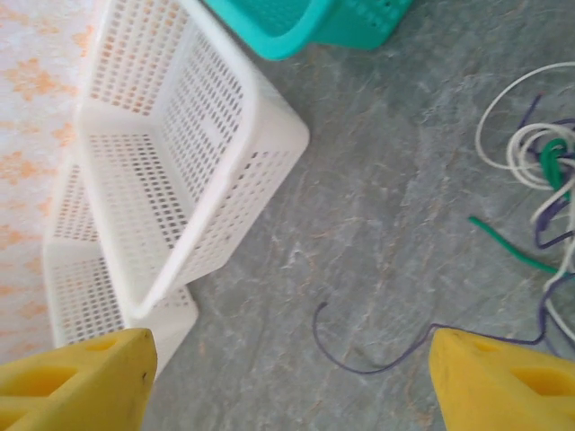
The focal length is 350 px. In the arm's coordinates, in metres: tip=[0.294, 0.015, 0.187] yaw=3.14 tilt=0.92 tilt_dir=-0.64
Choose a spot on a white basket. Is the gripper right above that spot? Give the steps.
White basket: pixel (190, 141)
Going straight down, the gripper lands at: (496, 278)
Error right in the picture ≈ -0.348 m
Error up in the picture ≈ 0.143 m
Picture right, in the arm's axes = (cos(yaw), sin(yaw)) = (cos(3.14), sin(3.14)) = (-1.000, 0.002)
Picture up, in the arm's axes = (-sin(yaw), cos(yaw)) = (-0.002, -1.000)
Move = error right * picture right + error up * picture up = -0.348 * (-1.000, 0.002) + 0.143 * (-0.002, -1.000) = (0.348, -0.144) m
Target = tip + move = (0.294, 0.015) + (0.348, -0.144) = (0.642, -0.129) m
Length of the move = sqrt(0.348^2 + (-0.144)^2) = 0.377 m
Lined up (within 0.02 m)? 0.377 >= 0.02, so no
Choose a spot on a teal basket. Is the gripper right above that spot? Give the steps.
Teal basket: pixel (276, 27)
Going straight down, the gripper lands at: (496, 278)
Error right in the picture ≈ -0.096 m
Error up in the picture ≈ 0.160 m
Picture right, in the arm's axes = (cos(yaw), sin(yaw)) = (cos(3.14), sin(3.14)) = (-1.000, 0.002)
Picture up, in the arm's axes = (-sin(yaw), cos(yaw)) = (-0.002, -1.000)
Move = error right * picture right + error up * picture up = -0.096 * (-1.000, 0.002) + 0.160 * (-0.002, -1.000) = (0.096, -0.160) m
Target = tip + move = (0.294, 0.015) + (0.096, -0.160) = (0.390, -0.145) m
Length of the move = sqrt(0.096^2 + (-0.160)^2) = 0.187 m
Lined up (within 0.02 m)? 0.187 >= 0.02, so no
